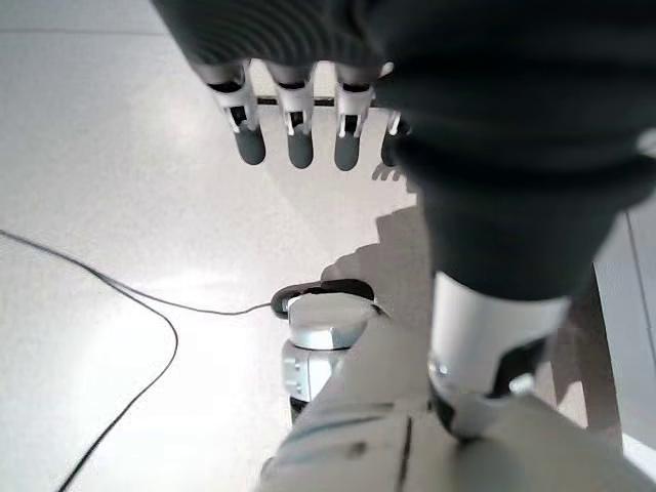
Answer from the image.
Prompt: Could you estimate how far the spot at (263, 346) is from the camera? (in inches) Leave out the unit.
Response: 23.3

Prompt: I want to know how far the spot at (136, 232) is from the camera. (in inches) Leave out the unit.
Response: 23.7

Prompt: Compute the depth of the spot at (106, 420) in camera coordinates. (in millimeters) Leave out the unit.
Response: 538

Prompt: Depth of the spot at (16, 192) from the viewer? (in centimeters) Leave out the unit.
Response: 59.0

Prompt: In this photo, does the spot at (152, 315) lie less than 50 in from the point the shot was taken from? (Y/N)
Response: Y

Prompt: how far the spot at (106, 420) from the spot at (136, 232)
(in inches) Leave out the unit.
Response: 13.1

